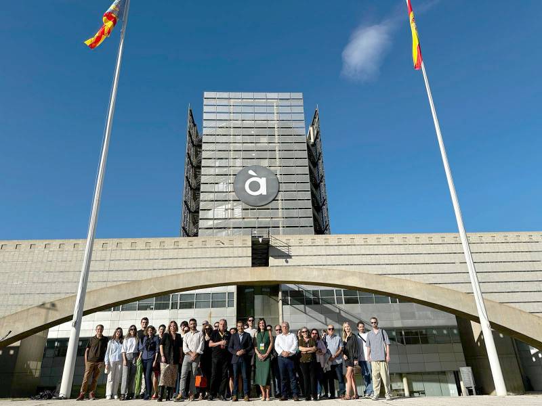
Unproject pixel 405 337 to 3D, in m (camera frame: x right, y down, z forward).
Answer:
(10.91, 10.91, 30.53)

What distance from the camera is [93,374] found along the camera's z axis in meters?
9.02

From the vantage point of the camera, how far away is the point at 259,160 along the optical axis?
51.6 meters

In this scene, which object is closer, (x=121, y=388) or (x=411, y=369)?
(x=121, y=388)

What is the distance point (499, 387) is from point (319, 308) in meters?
21.9

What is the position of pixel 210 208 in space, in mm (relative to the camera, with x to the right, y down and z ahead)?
(-7779, 652, 48281)

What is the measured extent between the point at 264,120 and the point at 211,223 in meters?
17.8

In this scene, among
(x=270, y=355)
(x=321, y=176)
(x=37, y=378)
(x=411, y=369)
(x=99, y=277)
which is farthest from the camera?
(x=321, y=176)

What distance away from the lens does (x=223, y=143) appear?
5200 centimetres

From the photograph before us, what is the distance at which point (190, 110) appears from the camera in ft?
191

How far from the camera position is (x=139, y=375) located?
8922 millimetres

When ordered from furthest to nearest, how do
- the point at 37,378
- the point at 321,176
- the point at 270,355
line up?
the point at 321,176 > the point at 37,378 > the point at 270,355

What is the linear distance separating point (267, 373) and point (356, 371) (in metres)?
3.36

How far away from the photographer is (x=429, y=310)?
31172 mm

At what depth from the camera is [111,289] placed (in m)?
14.5

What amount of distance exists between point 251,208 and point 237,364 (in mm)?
40428

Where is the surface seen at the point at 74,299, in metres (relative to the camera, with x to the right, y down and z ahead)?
(-7.47, 3.67, 14.29)

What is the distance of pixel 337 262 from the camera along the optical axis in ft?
124

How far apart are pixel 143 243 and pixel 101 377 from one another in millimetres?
12999

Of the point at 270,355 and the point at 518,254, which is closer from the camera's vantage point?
the point at 270,355

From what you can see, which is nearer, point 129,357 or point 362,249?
point 129,357

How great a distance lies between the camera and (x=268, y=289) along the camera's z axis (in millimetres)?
31734

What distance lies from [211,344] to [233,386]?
1.14 meters
